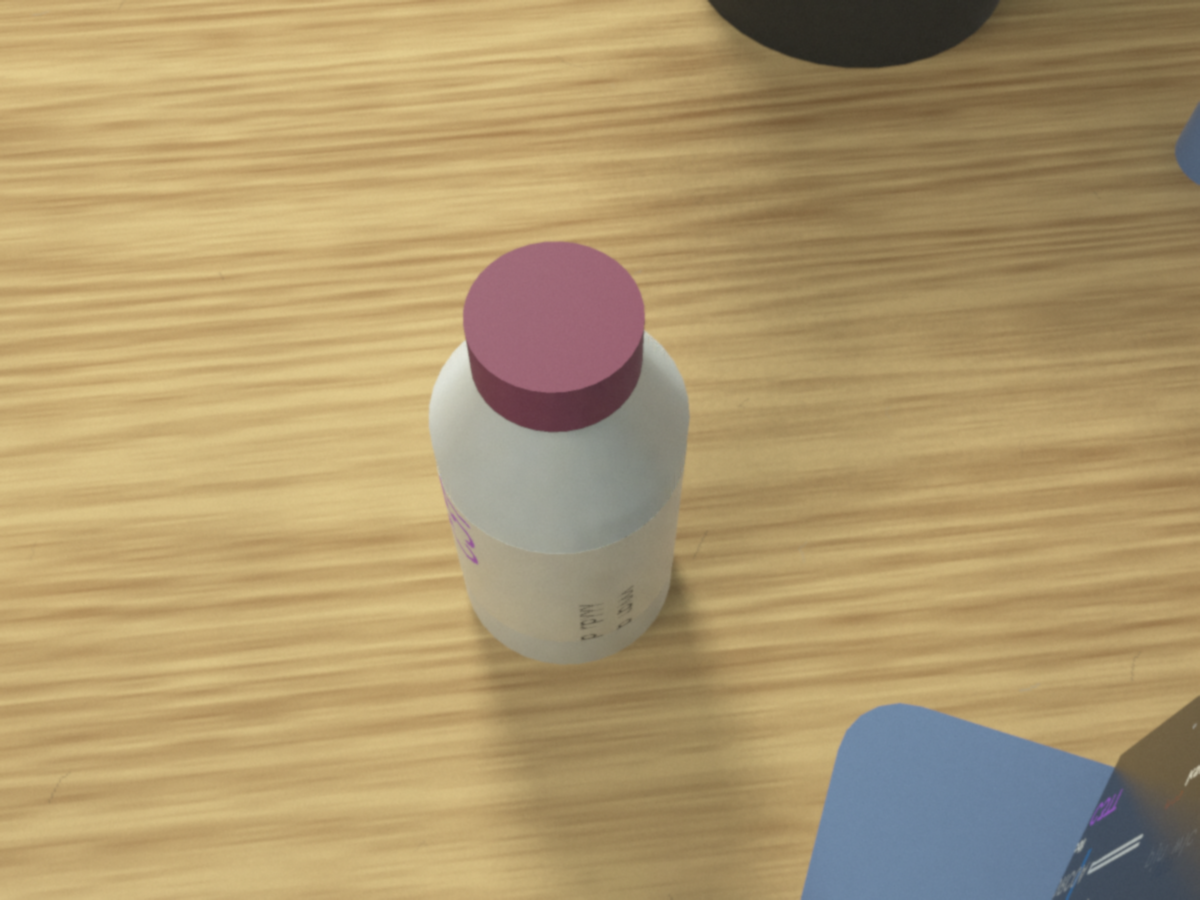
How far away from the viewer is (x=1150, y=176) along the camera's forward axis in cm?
36.0

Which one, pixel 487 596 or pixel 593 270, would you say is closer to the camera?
pixel 593 270

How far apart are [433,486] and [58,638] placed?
0.092 metres

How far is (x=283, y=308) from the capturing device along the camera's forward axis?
0.338 metres

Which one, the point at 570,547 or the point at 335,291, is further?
the point at 335,291

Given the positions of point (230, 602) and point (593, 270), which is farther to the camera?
point (230, 602)

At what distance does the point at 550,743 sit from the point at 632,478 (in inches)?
3.27

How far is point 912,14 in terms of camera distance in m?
0.357

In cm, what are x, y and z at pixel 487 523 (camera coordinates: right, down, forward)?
(-2.0, 1.3, 23.5)

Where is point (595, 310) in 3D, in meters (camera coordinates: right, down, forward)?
(-0.001, -0.023, 0.213)

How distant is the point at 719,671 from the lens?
0.955 ft

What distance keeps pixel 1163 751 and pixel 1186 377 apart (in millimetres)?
119

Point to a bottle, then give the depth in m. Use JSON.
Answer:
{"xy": [561, 453], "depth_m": 0.220}

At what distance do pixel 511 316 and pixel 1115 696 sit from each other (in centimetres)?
16.9

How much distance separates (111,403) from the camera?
325mm

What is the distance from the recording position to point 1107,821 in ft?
0.846

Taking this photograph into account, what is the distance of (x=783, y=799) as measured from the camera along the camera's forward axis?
0.911 ft

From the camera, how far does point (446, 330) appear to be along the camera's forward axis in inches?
13.20
